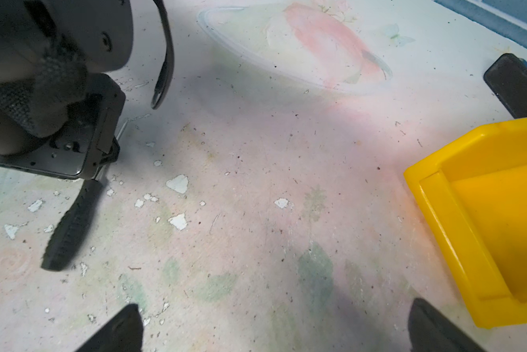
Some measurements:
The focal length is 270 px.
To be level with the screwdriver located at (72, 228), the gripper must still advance 11.5 centimetres.
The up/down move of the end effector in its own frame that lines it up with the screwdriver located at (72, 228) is 6.1 centimetres down.
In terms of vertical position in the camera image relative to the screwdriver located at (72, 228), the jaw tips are further down.
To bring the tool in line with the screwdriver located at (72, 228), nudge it left.
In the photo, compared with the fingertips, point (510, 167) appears higher.
